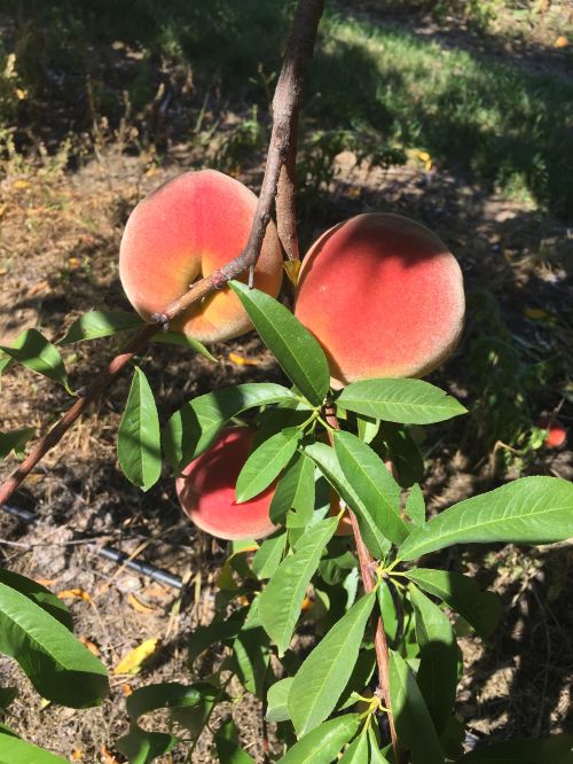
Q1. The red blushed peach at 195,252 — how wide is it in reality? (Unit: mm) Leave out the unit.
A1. 78

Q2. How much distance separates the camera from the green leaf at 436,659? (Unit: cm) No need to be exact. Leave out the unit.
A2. 46

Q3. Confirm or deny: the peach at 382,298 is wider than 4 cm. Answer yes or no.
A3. yes

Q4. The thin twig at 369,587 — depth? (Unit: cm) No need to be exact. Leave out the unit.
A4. 46

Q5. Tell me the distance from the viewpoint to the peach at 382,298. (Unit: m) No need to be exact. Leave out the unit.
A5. 0.48

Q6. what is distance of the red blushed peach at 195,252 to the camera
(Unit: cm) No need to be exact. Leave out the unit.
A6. 50

